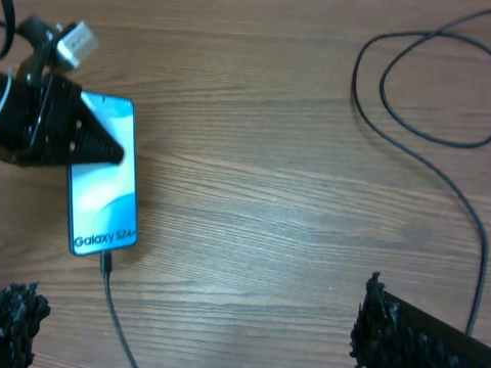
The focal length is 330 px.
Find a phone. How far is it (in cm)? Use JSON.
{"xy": [103, 231], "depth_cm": 33.4}
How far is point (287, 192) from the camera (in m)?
0.432
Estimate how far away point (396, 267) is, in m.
0.389
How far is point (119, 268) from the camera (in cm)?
42.6
